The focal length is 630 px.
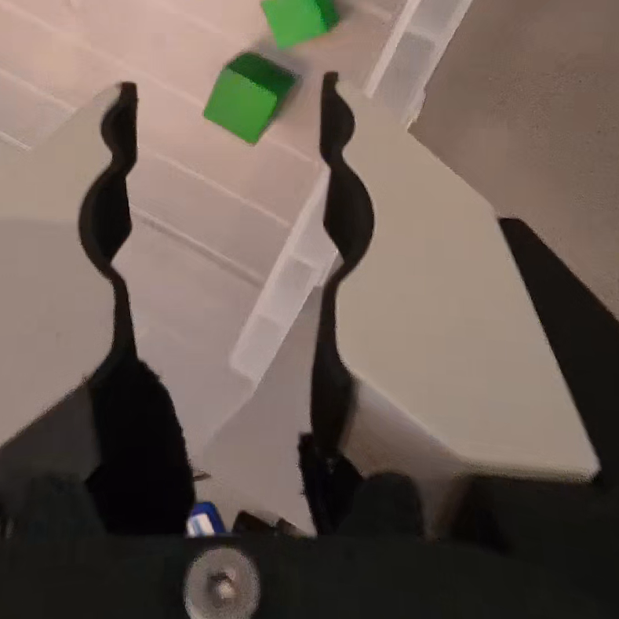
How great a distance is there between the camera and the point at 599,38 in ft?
0.701

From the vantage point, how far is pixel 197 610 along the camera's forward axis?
0.056 m

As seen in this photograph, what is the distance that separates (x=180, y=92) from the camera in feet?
0.858

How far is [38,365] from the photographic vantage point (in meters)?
0.071

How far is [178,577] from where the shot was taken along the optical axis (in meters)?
0.056

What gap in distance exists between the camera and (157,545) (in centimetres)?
5.8

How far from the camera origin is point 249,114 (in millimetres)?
231
